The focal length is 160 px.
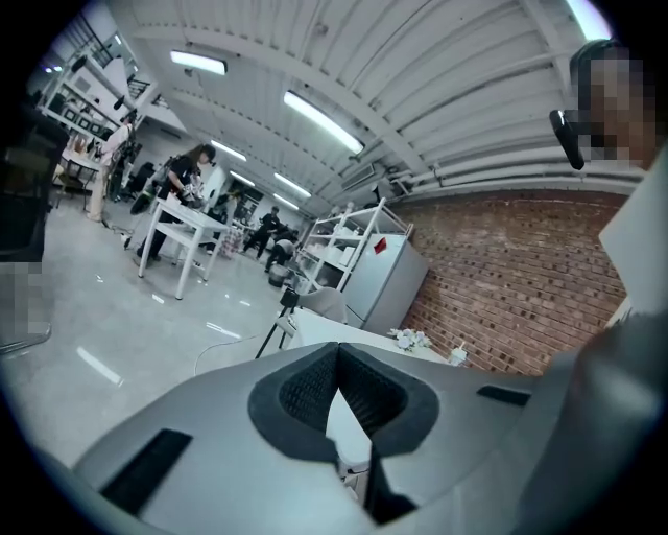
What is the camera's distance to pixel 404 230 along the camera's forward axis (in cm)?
214.1

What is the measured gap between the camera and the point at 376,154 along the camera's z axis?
2.36 meters

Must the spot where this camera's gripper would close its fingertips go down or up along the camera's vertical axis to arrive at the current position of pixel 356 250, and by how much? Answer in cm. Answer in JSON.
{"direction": "up", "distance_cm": 22.4}

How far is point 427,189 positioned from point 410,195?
548 millimetres

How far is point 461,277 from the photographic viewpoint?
1335mm

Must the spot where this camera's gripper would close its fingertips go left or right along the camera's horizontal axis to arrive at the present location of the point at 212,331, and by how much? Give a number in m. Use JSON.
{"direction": "left", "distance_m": 1.109}

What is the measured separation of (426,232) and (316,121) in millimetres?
2097

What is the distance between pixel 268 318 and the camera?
1.93 metres

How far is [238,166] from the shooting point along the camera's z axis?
4351mm

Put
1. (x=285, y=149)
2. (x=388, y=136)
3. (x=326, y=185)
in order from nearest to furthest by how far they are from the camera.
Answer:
(x=388, y=136) → (x=285, y=149) → (x=326, y=185)

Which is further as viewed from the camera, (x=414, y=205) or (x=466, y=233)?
(x=414, y=205)

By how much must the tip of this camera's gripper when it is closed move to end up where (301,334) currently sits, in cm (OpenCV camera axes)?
(-12.9, 18.7, 39.5)

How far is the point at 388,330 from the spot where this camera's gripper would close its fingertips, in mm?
1669

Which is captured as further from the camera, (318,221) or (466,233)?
(318,221)

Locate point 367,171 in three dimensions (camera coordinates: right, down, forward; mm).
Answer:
(542, -1616, 2497)

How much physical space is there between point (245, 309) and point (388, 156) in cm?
316.5

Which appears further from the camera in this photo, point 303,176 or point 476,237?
point 303,176

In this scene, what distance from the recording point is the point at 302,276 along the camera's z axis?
11.024ft

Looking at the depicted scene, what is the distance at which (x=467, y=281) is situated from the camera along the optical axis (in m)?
1.27

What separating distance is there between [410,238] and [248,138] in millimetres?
4625

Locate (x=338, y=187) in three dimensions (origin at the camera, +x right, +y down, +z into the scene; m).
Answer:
(0.054, -2.126, 4.103)

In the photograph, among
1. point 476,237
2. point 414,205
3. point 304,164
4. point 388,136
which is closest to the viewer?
point 476,237

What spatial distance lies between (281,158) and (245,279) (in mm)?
3388

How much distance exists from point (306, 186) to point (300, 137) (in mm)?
1993

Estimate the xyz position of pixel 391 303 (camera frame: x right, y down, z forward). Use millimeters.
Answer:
(539, 382, 1474)

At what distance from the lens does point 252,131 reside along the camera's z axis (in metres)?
2.86

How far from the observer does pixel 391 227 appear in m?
2.16
